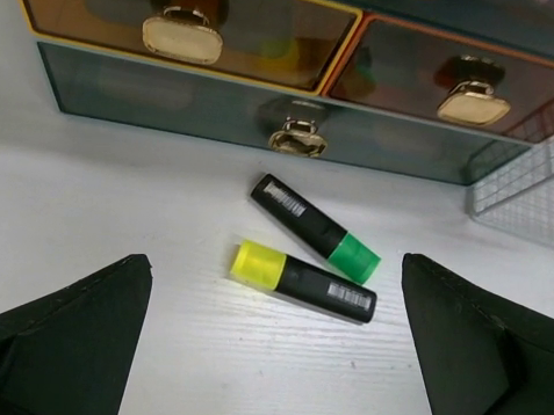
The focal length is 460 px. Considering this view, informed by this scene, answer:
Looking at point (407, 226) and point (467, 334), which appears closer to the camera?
point (467, 334)

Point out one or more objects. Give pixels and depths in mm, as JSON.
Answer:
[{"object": "yellow-capped highlighter", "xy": [304, 281], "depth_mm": 310}, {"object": "green-capped highlighter", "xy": [316, 227], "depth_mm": 327}]

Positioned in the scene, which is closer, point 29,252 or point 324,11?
point 324,11

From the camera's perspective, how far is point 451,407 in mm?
101

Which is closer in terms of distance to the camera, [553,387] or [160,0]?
[553,387]

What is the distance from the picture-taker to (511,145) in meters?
0.32

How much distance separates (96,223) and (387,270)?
21.0 cm

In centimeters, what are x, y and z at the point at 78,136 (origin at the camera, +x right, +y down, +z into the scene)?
(-13.9, -5.0, 32.1)

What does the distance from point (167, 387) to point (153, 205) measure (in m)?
0.12

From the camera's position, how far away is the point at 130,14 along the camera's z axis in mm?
228

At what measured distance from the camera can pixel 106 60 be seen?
0.874 ft

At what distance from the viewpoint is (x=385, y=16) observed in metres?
0.22

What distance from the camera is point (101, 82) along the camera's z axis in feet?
0.94

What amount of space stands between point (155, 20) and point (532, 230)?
1.147 feet

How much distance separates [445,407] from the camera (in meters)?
0.11

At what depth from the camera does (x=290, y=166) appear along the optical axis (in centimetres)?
35.5

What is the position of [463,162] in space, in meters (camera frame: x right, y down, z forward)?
(0.145, -0.035, 0.347)

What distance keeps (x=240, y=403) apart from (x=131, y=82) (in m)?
0.21
